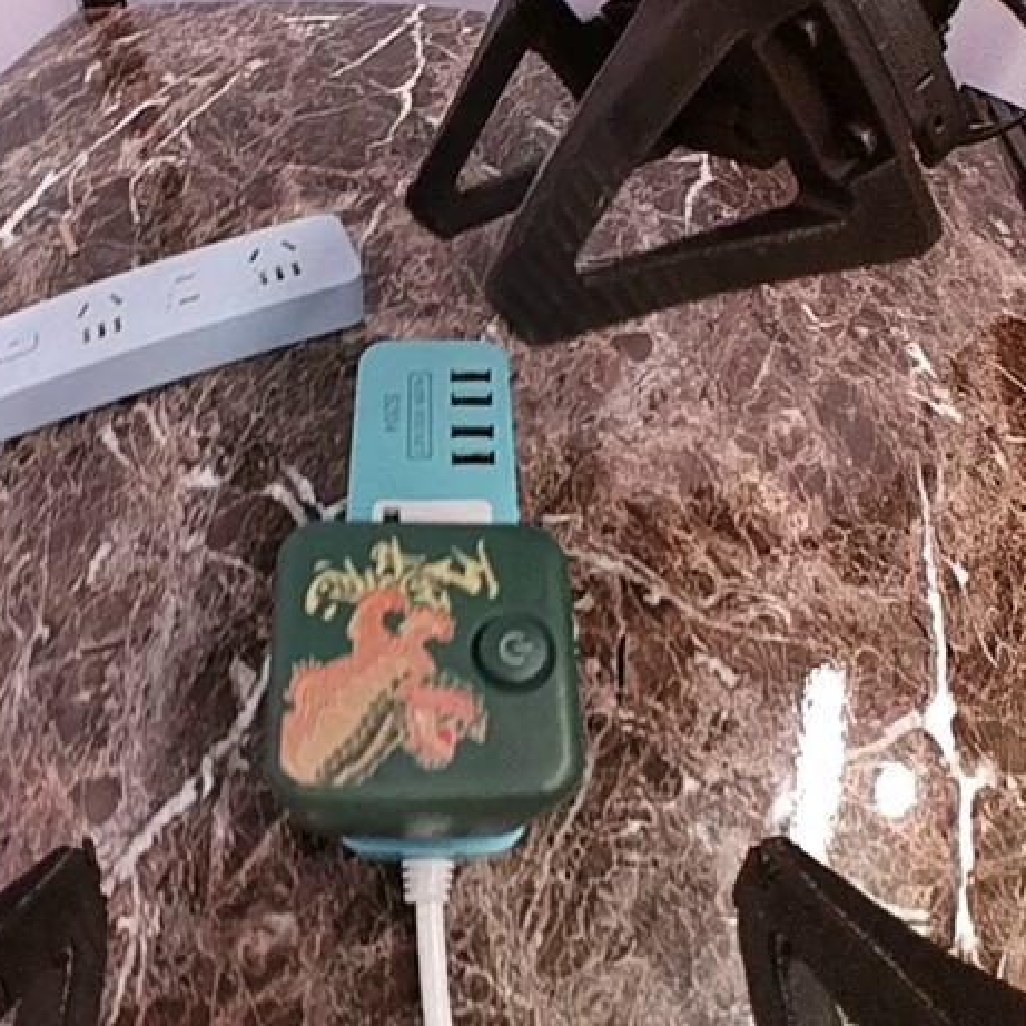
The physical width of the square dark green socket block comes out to fifty-four millimetres.
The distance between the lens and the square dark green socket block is one hundred thirty millimetres.
